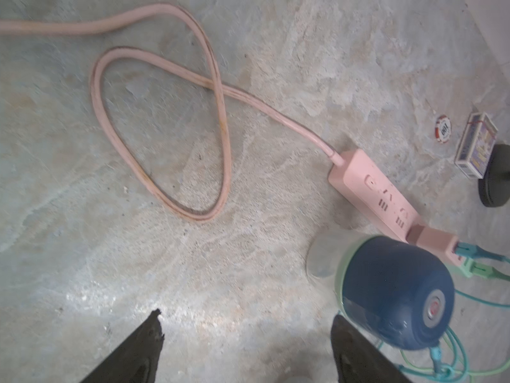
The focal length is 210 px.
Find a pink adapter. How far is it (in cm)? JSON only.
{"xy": [356, 177], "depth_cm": 24.5}
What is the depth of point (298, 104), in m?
0.234
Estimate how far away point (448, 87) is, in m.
0.343
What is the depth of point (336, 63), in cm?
25.0
